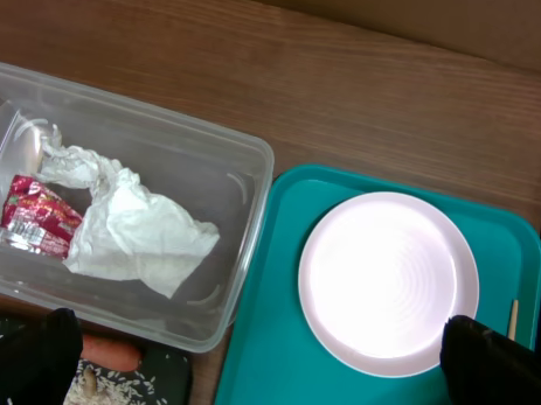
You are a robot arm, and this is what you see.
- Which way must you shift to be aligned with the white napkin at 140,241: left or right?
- My answer: left.
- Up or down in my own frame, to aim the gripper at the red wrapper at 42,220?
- The gripper should go down.
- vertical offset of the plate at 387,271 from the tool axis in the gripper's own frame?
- The up/down offset of the plate at 387,271 from the tool axis, in the gripper's own frame, is 18.0 cm down.
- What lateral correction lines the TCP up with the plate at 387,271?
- I'd say 13.3 cm right.
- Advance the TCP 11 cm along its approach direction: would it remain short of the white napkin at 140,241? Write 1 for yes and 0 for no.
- 1
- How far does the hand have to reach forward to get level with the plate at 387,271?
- Approx. 25.9 cm.
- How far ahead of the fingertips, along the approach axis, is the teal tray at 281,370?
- Approximately 20.2 cm.
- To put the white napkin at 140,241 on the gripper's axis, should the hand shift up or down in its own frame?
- It's down.
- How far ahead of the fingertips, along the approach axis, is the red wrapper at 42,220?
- 26.0 cm.
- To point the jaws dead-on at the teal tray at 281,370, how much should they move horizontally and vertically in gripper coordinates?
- Move the gripper 1.9 cm right and 26.4 cm down.
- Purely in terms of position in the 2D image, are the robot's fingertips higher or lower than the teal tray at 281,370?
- The robot's fingertips are higher in the 2D image.
